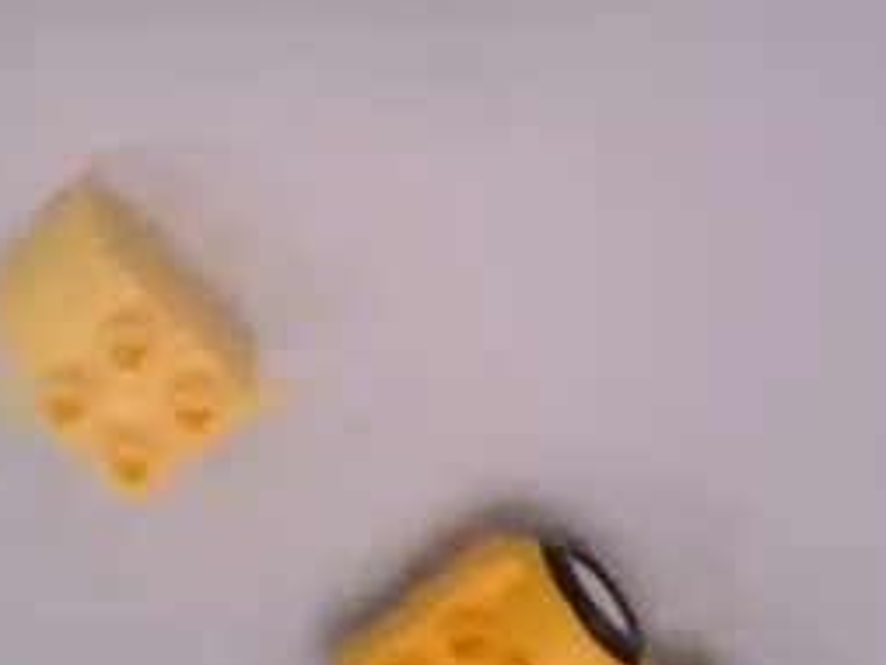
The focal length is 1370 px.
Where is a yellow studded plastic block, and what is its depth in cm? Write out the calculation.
Location: (131, 358)
Opposite edges: (13, 243), (209, 438)
Apparent span = √((209 - 13)² + (438 - 243)²) = 276 px
Physical span ≈ 4.9 cm
Depth = focal length · physical span / apparent span = 1370 · 4.9 / 276 = 24.3 cm
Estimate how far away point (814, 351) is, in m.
0.256
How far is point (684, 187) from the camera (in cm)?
24.4
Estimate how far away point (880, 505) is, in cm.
26.8
